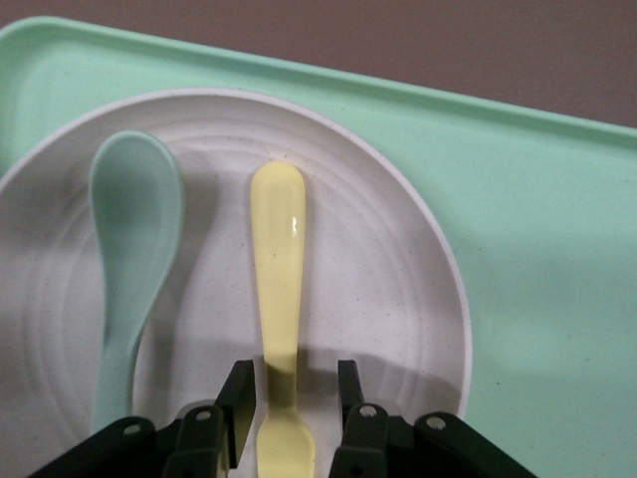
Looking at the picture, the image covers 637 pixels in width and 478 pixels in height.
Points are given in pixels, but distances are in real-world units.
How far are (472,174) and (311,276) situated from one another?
0.265ft

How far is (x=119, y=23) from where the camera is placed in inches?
6.41

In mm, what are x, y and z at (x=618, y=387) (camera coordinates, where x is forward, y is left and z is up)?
(168, -131, -65)

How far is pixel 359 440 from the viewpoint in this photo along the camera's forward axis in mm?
101

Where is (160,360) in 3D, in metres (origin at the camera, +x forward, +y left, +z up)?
(0.165, 0.069, -0.052)

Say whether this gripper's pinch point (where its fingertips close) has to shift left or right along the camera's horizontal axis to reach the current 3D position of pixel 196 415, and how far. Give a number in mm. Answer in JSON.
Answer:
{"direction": "left", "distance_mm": 27}

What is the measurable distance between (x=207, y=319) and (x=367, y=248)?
7.5 cm

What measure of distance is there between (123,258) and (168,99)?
0.204 ft

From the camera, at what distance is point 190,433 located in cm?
10.7

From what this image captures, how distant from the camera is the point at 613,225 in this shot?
0.535 ft

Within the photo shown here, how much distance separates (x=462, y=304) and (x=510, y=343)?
0.047 metres

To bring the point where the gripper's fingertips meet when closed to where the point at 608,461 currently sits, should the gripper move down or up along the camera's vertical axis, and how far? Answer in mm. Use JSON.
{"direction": "down", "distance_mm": 39}

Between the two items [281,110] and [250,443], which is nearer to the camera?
[281,110]

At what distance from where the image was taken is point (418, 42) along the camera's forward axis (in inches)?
6.35

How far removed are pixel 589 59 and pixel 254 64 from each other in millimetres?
140

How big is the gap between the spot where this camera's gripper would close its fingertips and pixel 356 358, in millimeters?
28

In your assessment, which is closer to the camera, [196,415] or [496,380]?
[196,415]

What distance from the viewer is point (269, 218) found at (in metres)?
0.149

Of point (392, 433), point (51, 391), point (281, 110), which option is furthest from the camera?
point (51, 391)

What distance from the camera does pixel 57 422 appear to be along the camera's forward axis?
0.161 meters

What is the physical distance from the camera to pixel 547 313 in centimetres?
16.6

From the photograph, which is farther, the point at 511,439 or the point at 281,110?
the point at 511,439

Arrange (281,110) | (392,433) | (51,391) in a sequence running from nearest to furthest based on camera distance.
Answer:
(392,433) < (281,110) < (51,391)

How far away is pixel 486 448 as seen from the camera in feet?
0.320

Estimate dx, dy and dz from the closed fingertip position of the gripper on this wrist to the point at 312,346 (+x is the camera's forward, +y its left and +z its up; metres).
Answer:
(0.002, -0.007, 0.015)

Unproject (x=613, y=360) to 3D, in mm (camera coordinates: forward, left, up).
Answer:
(167, -128, -53)

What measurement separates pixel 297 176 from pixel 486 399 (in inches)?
5.03
